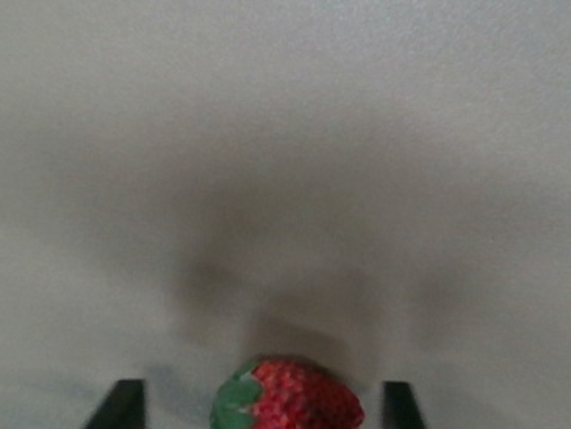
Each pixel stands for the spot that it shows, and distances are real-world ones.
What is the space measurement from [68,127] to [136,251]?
1.41 inches

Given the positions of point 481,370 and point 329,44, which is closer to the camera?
point 329,44

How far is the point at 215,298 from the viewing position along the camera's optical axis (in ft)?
0.53

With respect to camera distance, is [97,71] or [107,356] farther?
[107,356]

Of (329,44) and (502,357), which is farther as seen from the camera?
(502,357)

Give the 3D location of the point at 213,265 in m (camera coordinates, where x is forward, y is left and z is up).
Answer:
(0.159, 0.019, -0.013)

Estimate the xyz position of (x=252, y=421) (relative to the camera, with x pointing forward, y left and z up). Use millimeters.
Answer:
(149, 8, -50)

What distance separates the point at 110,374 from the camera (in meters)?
0.17

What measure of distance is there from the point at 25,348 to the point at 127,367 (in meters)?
0.03

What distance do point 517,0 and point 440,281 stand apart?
7.1 cm

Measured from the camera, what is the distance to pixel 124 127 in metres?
0.15

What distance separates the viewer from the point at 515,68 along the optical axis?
14.1cm

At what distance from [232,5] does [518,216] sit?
8.8 centimetres

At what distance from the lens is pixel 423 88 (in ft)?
0.47

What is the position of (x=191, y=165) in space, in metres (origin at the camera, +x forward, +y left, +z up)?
(0.152, 0.023, 0.012)

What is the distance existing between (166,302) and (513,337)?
0.304 feet

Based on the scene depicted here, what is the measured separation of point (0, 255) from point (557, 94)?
0.483 ft

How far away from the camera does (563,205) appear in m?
0.15

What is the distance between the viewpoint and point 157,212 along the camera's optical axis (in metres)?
0.16

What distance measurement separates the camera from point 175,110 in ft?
0.49

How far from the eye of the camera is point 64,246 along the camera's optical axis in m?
0.16
